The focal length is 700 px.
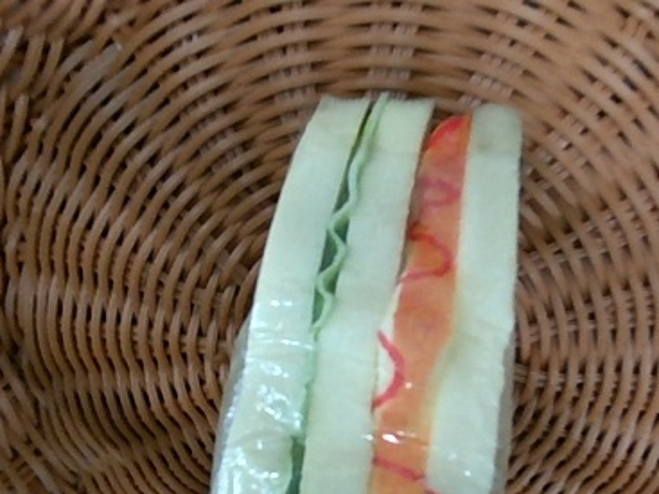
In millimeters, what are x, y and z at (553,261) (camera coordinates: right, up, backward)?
(60, -4, -183)

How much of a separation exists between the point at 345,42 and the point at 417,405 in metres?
0.10

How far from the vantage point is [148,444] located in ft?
0.70

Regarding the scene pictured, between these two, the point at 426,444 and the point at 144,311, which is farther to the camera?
the point at 144,311

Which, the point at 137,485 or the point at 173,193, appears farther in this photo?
the point at 137,485

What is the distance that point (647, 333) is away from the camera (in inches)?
7.14

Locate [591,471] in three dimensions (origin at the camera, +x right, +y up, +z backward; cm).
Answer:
(7.7, -6.6, -19.5)

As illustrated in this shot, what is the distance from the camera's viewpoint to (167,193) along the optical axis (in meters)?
0.19

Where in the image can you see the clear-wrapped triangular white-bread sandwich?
(372, 487)

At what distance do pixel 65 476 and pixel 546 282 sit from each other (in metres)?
0.16

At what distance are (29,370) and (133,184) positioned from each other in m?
0.07

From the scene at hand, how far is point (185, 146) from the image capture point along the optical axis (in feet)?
0.62

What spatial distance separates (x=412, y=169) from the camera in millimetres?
147

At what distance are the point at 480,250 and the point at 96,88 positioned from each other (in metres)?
0.11

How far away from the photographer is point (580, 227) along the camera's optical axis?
0.586 feet

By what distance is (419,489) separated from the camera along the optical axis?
11.7 centimetres

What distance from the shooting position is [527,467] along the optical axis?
199 mm

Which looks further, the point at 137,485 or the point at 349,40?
the point at 137,485
